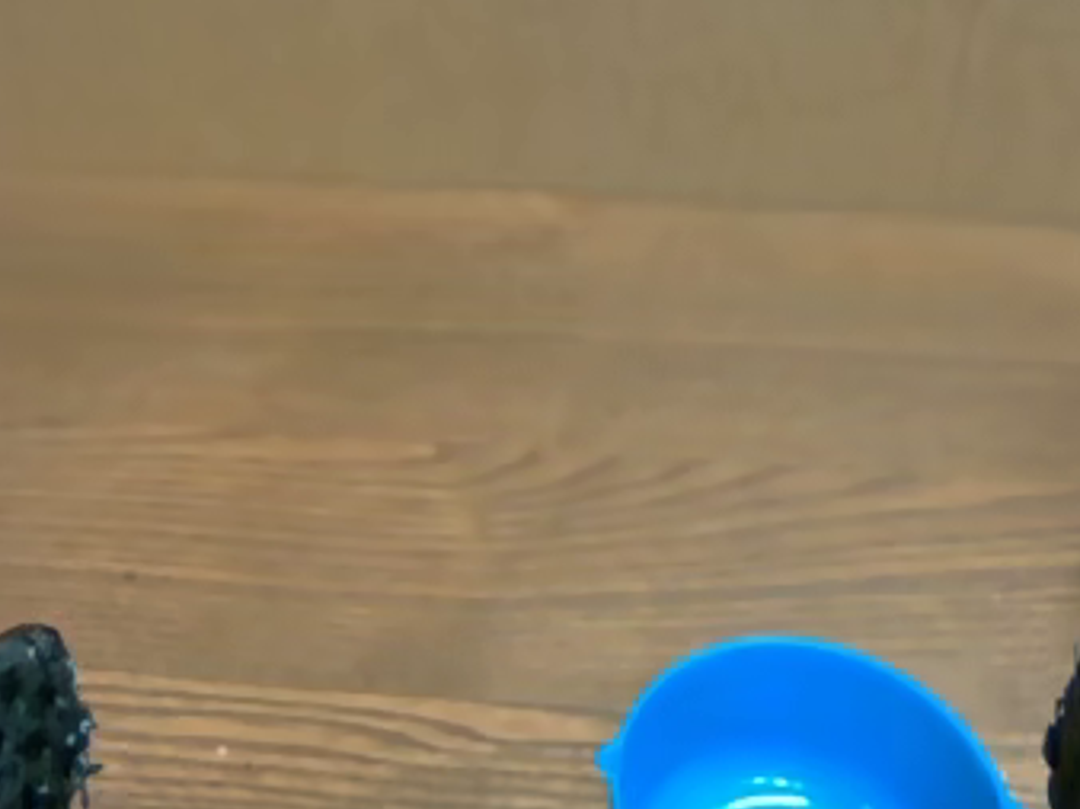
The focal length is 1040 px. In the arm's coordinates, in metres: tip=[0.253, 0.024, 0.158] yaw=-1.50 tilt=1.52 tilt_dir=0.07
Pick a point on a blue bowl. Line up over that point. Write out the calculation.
Blue bowl: at (803, 778)
Spot straight below the gripper: below the image
Offset right in the image ≈ 0.064 m
Offset up in the image ≈ 0.109 m
Image right, in the arm's axes = (cos(yaw), sin(yaw)) = (cos(-1.50), sin(-1.50)) = (0.071, -0.997)
Image up, in the arm's axes = (-sin(yaw), cos(yaw)) = (0.997, 0.071)
Move = offset right × image right + offset up × image up = 0.064 × (0.071, -0.997) + 0.109 × (0.997, 0.071) = (0.113, -0.056) m
Goal = tip + move = (0.253, 0.024) + (0.113, -0.056) = (0.366, -0.032) m
Distance to move = √(0.113² + (-0.056)²) = 0.126 m
Lined up before the move (within 0.02 m)? 0.126 ≥ 0.02, so no
